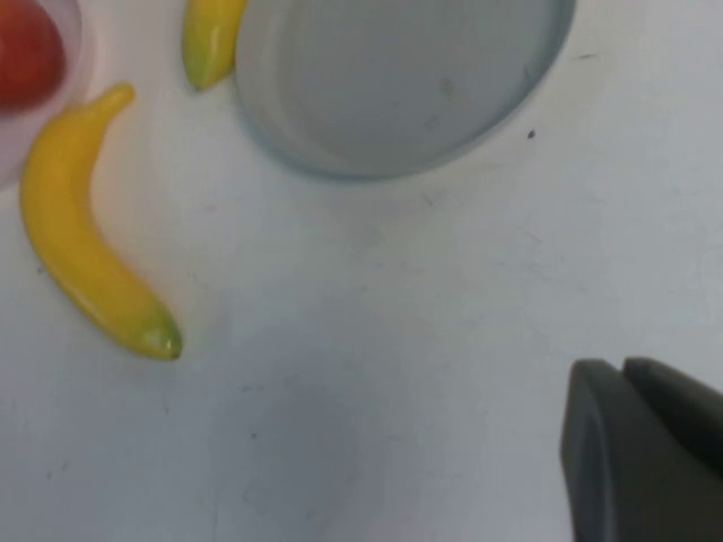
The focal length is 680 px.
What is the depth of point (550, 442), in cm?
30.1
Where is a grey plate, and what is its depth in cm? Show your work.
Location: (395, 79)
Edge pixels: (236, 90), (531, 90)
Size in the image = 531 − 236 = 295 px
True size ≈ 17.2 cm
Depth = focal length × true size ÷ size in the image = 680 × 17.2 ÷ 295 = 39.6 cm
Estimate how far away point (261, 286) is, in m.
0.374
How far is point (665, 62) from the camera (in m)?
0.332
